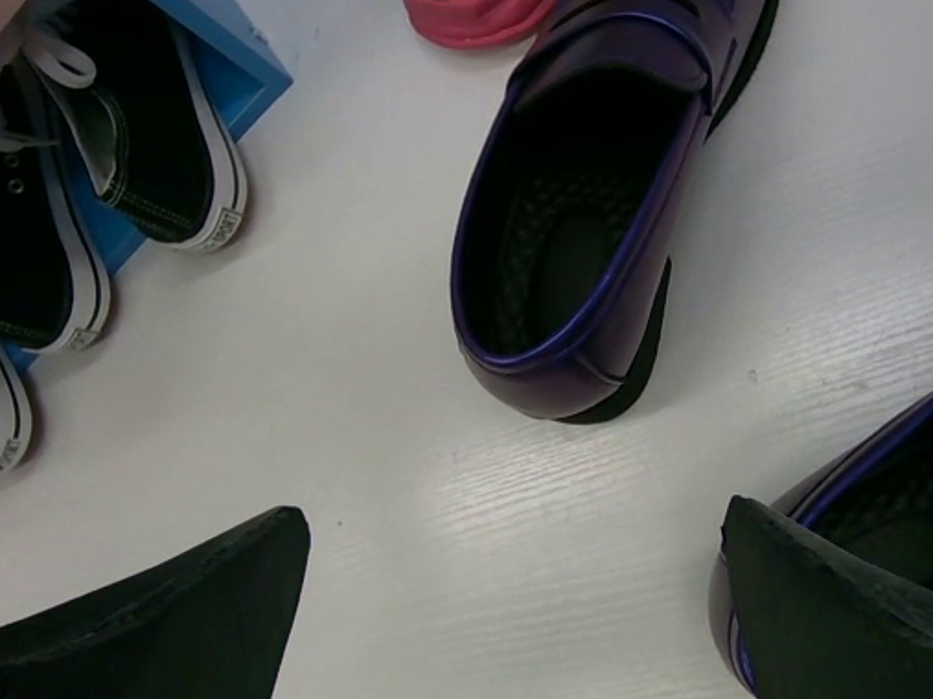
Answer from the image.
Which way in the image would the pink flip-flop need to slide to cover the dark purple loafer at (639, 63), right or left?
[1] right [2] left
-> 1
If I put my fingers on the right side of the dark purple loafer, from the camera's view, are they between the dark purple loafer and the pink flip-flop?
[1] yes [2] no
-> 2
